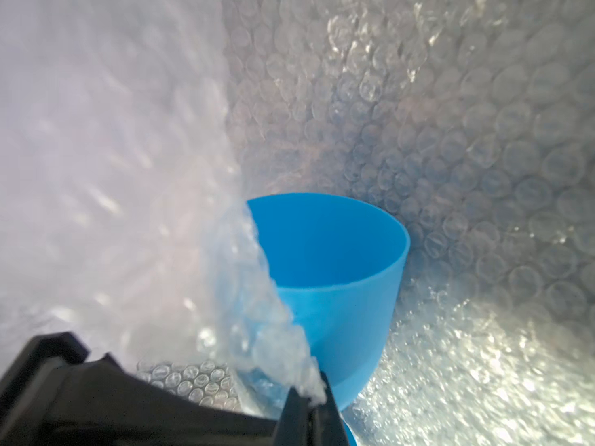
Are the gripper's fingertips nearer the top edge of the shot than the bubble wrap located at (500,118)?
no
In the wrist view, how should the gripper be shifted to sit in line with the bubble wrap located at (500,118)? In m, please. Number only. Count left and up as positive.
[-0.062, 0.080]
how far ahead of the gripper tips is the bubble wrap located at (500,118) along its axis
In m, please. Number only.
0.034
